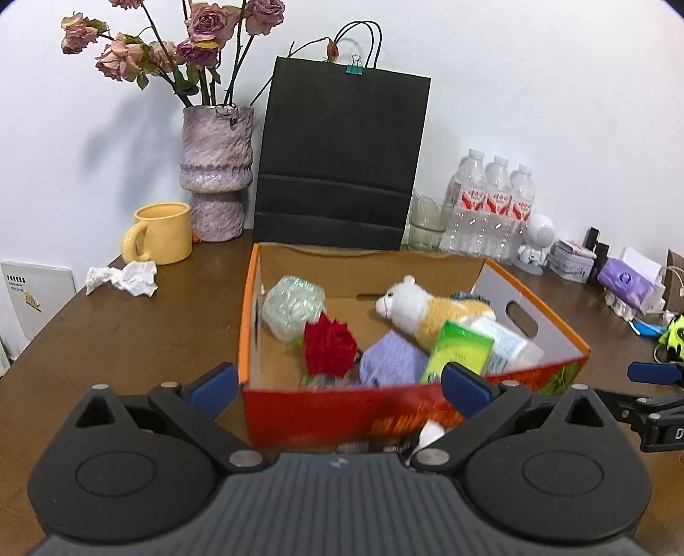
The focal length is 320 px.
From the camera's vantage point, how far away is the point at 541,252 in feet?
2.109

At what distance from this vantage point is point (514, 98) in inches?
20.44

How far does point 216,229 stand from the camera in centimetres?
52.7

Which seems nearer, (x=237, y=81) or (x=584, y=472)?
(x=584, y=472)

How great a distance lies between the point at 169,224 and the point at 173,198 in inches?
8.90

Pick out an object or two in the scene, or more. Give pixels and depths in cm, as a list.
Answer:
- green packet [460, 353]: 26.4 cm
- iridescent wrapped ball [293, 306]: 30.4 cm
- purple cloth [391, 362]: 30.6 cm
- plush alpaca [423, 310]: 32.6 cm
- black paper bag [342, 163]: 48.5 cm
- yellow mug [160, 233]: 41.8 cm

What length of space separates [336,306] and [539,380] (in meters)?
0.254

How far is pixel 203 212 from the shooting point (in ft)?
1.675

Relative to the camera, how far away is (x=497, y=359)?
260 millimetres

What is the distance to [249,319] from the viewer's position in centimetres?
23.6

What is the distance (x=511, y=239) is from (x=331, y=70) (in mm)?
510

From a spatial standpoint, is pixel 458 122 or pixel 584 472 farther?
pixel 458 122

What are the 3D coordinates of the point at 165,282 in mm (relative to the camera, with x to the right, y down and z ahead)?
(-243, -7, 399)

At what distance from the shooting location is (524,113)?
1.750 feet

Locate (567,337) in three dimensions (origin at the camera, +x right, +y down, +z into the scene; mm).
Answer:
(250, 55, 282)

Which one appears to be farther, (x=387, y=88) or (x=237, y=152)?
(x=237, y=152)

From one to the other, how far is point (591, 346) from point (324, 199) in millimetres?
507

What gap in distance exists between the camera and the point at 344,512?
0.146 feet
